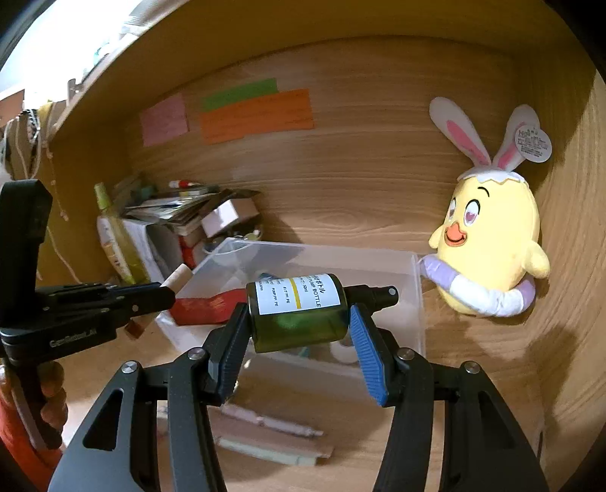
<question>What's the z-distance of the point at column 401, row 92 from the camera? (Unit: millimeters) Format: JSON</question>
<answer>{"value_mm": 242}</answer>
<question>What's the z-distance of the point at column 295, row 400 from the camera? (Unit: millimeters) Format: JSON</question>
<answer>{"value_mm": 196}</answer>
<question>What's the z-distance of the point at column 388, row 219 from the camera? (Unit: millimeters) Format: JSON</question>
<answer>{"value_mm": 351}</answer>
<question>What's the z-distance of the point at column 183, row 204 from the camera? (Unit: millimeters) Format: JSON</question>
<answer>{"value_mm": 329}</answer>
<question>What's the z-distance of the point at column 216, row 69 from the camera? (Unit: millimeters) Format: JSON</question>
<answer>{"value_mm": 287}</answer>
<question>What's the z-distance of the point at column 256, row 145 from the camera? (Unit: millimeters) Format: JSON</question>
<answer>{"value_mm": 352}</answer>
